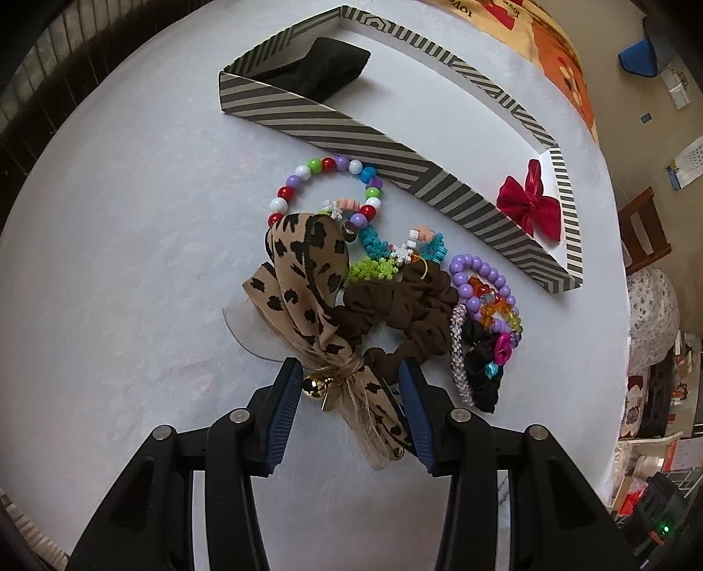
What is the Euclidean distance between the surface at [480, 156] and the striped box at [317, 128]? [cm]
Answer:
16.7 centimeters
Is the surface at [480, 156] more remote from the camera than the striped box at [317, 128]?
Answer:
yes
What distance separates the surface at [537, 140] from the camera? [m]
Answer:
0.259 meters
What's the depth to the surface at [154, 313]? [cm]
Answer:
11.2 centimeters
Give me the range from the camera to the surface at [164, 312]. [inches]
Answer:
4.5 inches
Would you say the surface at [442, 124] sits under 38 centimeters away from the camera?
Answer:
yes
